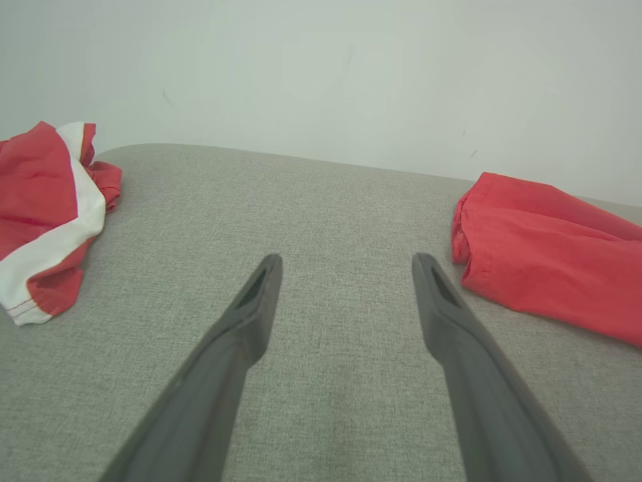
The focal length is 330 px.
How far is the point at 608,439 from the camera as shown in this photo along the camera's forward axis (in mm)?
168

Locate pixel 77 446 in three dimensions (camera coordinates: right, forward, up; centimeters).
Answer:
(-11.9, 15.5, -10.0)

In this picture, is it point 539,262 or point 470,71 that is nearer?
point 539,262

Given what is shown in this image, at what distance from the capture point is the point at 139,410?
0.169 m

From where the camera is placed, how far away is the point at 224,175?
389 millimetres

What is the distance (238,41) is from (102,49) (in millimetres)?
238

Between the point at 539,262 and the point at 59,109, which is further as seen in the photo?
the point at 59,109

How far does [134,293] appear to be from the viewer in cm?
22.6

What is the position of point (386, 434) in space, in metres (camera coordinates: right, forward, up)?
(0.035, 0.166, -0.104)

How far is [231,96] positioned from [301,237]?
0.437 metres

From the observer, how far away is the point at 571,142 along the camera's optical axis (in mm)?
600

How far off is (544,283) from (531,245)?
0.044 m

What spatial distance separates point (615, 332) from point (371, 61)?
533mm

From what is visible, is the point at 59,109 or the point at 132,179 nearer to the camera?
the point at 132,179

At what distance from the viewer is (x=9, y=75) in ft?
1.995

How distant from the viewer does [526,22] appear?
518 mm

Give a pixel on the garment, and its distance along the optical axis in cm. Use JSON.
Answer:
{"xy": [584, 281], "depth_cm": 23.8}

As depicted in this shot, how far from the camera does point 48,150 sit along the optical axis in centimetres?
28.4
